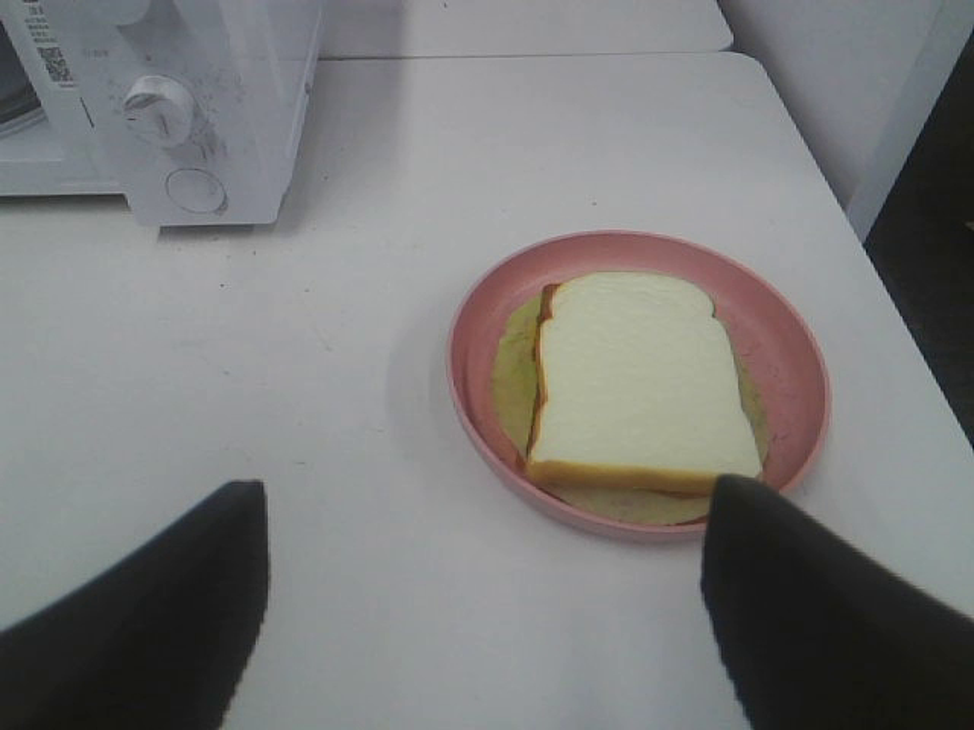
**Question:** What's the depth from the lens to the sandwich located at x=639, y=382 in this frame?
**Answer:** Roughly 38 centimetres.

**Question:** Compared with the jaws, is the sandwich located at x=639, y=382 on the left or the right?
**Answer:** Right.

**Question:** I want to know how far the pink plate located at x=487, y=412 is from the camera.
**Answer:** Roughly 42 centimetres.

